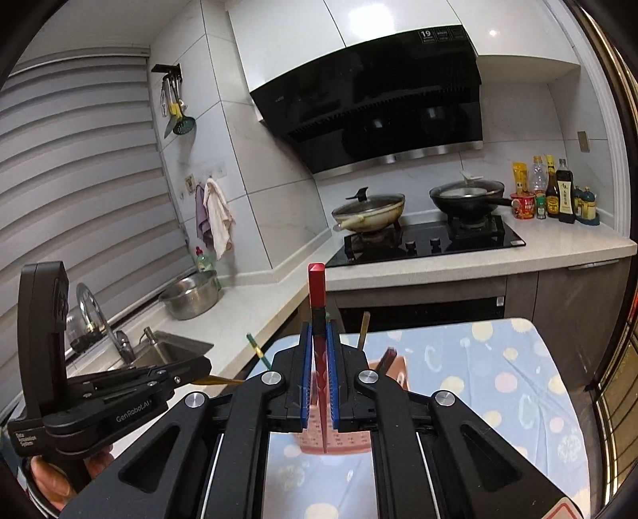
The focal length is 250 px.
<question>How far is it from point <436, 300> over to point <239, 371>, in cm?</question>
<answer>Roughly 61.4 centimetres.</answer>
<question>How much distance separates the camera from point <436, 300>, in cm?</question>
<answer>72.0 centimetres or so.</answer>
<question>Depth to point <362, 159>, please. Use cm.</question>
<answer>Estimated at 110.5 centimetres.</answer>
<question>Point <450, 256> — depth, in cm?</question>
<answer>The depth is 71.8 centimetres.</answer>
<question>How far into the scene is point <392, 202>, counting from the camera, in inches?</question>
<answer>Maybe 36.1 inches.</answer>
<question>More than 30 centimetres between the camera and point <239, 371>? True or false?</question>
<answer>True.</answer>
